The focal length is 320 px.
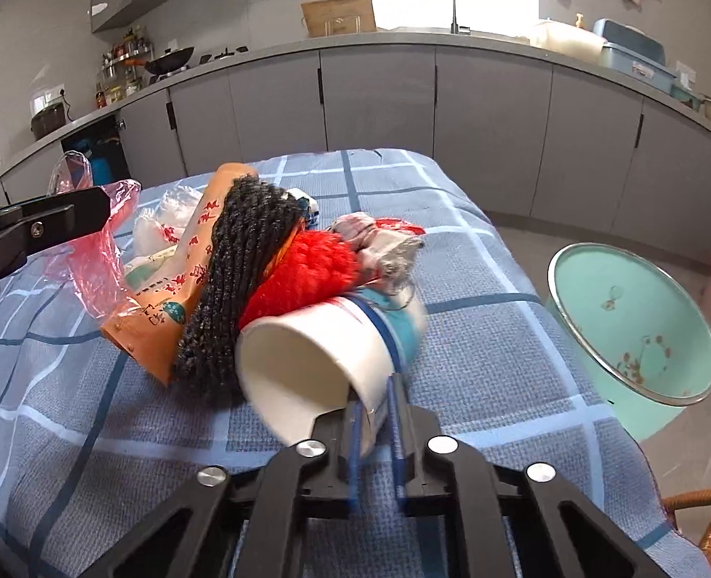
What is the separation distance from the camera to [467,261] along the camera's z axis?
0.877ft

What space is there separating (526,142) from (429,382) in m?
1.169

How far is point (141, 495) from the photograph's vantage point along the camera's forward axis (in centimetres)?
12.2

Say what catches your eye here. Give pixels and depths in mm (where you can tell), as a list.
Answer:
- white paper cup (317,360)
- blue checked tablecloth (113,433): 153 mm
- red scrubby ball (306,276): 135 mm

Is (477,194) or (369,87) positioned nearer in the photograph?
(369,87)

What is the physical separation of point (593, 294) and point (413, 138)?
98.7 cm

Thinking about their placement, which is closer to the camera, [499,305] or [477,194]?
[499,305]

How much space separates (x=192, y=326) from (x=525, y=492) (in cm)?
16.0

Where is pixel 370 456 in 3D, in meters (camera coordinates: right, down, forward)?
(0.007, 0.083, 0.144)

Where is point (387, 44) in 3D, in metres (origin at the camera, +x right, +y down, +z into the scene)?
(0.101, -0.871, 0.898)

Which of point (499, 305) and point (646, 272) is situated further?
point (646, 272)

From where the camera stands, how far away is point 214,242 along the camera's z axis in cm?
16.4

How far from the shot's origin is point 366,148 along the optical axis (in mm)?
1192

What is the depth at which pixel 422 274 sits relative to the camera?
10.24 inches

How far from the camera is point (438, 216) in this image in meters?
0.327

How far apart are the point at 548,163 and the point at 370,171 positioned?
3.120 ft

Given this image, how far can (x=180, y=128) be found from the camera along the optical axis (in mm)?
1292

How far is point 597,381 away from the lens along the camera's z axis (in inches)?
7.07
